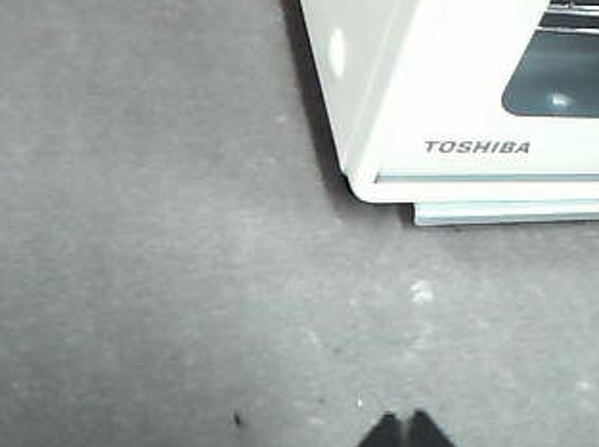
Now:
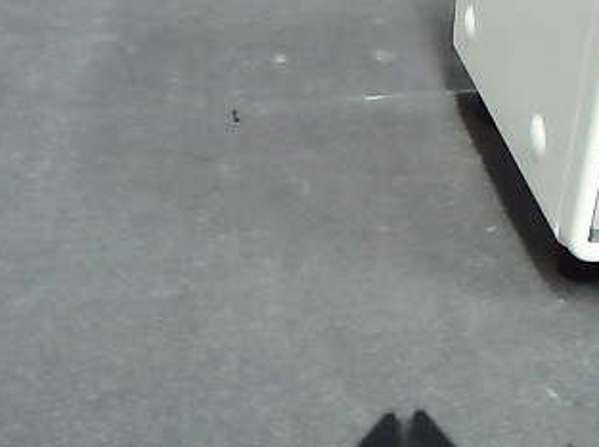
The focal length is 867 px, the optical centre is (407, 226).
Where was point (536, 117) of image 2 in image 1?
[338, 33]
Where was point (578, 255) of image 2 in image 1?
[361, 195]
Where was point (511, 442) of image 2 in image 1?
[264, 396]
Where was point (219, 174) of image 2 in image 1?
out of view
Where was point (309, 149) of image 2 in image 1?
out of view
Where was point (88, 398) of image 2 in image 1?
out of view
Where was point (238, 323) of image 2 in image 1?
out of view
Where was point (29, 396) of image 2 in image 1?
out of view
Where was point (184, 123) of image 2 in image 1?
out of view
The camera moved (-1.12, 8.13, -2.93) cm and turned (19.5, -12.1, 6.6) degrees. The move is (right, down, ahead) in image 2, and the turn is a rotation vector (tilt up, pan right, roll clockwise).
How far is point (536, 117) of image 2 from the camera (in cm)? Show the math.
Same point in image 1: (338, 33)
Lens distortion: small
With the camera's turn undone = (338, 33) rotated by (-19.5, 12.1, -6.6) degrees = (518, 330)
Disparity in y = 330 - 117 = 213 px
Pixels from centre = 330 - 226 = 104 px
Depth = (focal length * move down - pixels from centre * move ahead) / disparity = (867 * 8.13 - 104 * (-2.93)) / 213 = (7048.71 - (-304.72)) / 213 = 7353.43 / 213 = 34.5 cm
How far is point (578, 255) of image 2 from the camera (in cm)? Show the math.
Same point in image 1: (361, 195)
Lens distortion: small
With the camera's turn undone = (361, 195) rotated by (-19.5, 12.1, -6.6) degrees = (563, 495)
Disparity in y = 495 - 255 = 240 px
Pixels from centre = 495 - 226 = 269 px
Depth = (focal length * move down - pixels from centre * move ahead) / disparity = (867 * 8.13 - 269 * (-2.93)) / 240 = (7048.71 - (-788.17)) / 240 = 7836.88 / 240 = 32.7 cm
